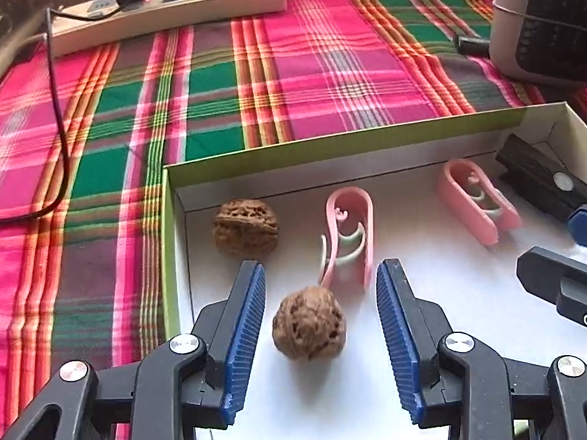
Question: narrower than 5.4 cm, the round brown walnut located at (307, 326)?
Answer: yes

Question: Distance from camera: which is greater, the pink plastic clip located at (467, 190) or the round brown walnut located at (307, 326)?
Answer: pink plastic clip

